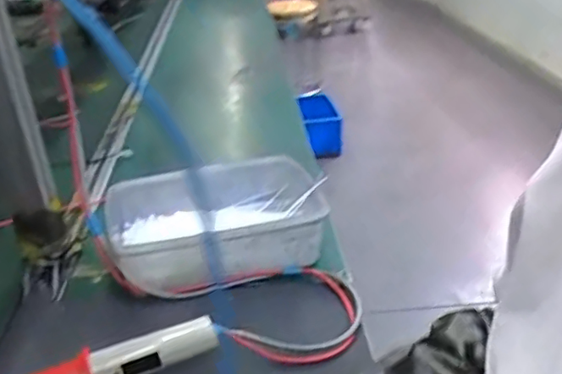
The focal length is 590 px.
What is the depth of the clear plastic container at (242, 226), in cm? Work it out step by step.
Endpoints: (108, 244), (326, 203)
Physical size ≈ 24.3 cm
Apparent size = √((326 - 108)² + (244 - 203)²) = 222 px
Depth = focal length × physical size / apparent size = 590 × 24.3 / 222 = 64.6 cm
